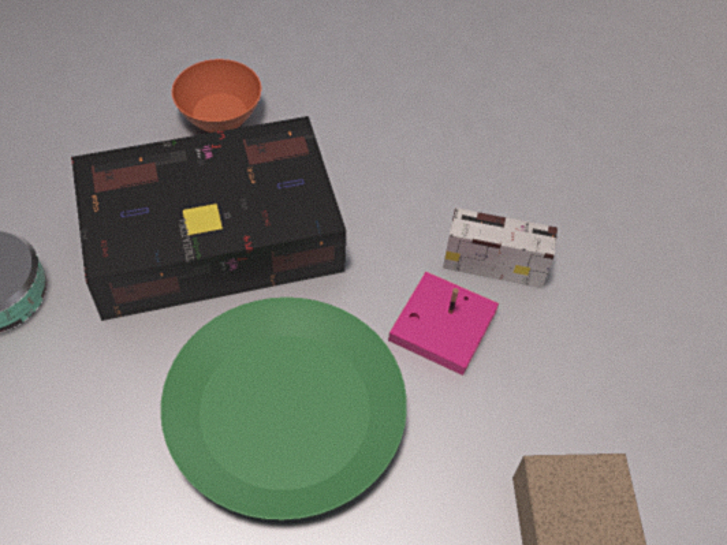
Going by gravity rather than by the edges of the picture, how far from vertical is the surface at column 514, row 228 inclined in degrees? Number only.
90
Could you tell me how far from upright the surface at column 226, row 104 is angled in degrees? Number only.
90
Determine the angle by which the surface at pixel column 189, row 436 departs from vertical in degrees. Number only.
60
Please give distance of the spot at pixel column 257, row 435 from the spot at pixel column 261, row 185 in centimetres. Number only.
20
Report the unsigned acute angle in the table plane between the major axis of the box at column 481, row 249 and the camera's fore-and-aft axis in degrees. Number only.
81
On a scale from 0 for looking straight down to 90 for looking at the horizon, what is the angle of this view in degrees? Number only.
35
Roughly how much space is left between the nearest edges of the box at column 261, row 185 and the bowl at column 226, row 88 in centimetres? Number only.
3
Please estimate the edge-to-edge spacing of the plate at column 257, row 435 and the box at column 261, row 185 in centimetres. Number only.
2
